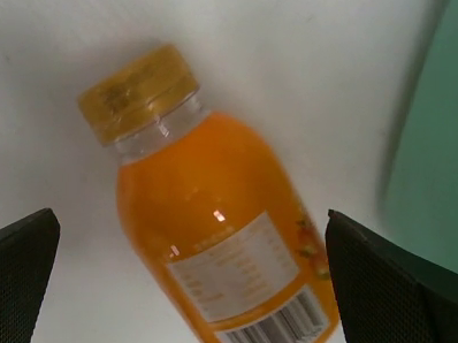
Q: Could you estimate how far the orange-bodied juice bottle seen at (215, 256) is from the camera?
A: 13.9 centimetres.
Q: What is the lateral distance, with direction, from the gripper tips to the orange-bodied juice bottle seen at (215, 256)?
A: 0.8 centimetres to the right.
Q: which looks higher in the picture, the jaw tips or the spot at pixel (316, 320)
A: The jaw tips.
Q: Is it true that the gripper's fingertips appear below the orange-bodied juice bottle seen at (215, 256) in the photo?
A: No.
